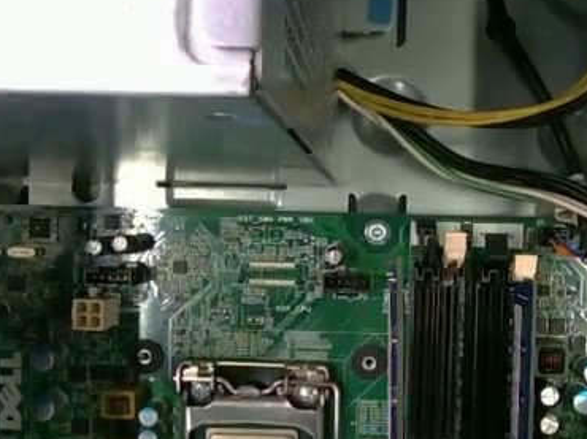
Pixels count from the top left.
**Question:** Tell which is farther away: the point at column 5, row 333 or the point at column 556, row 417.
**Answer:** the point at column 5, row 333

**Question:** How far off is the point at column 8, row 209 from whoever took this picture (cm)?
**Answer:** 22.0 centimeters

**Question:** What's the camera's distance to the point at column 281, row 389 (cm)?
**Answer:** 20.4 centimeters

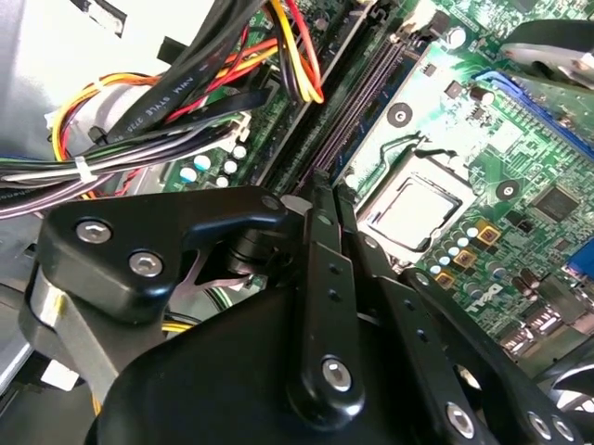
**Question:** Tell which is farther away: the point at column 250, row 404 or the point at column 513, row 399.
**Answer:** the point at column 513, row 399

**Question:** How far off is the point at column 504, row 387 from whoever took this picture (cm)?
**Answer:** 8.5 centimeters

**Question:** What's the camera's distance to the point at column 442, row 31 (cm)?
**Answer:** 13.8 centimeters

